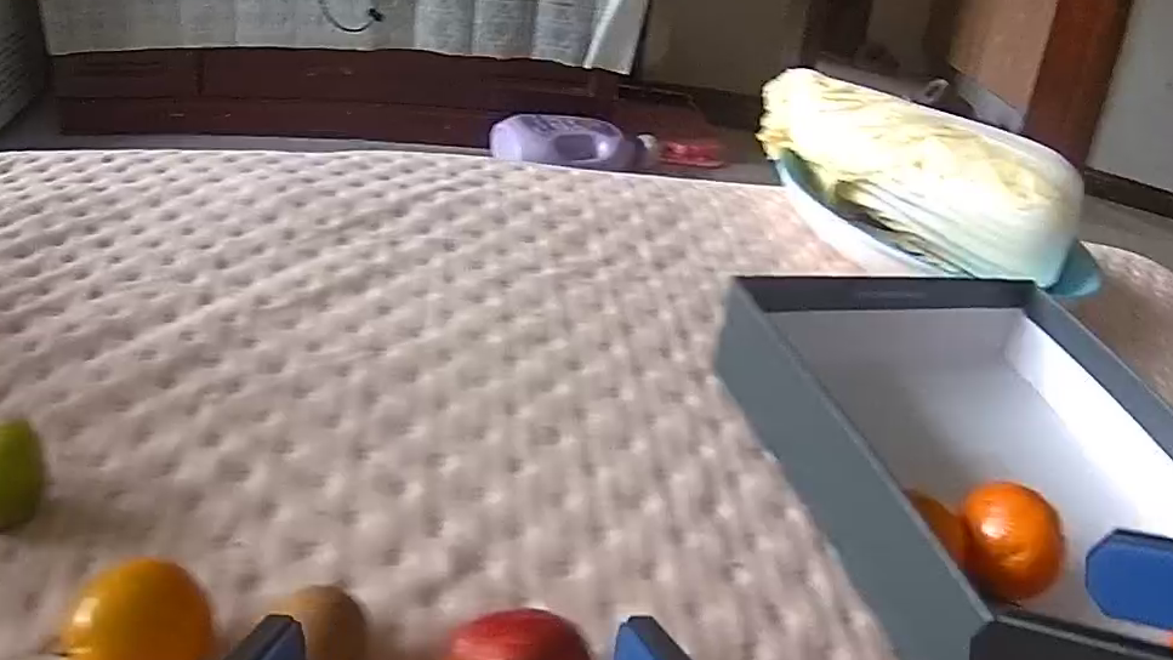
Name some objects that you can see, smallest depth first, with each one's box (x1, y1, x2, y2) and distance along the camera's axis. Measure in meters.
orange fruit: [962, 482, 1065, 602], 0.235 m
orange fruit: [905, 490, 969, 569], 0.245 m
blue plate: [773, 155, 1103, 301], 0.416 m

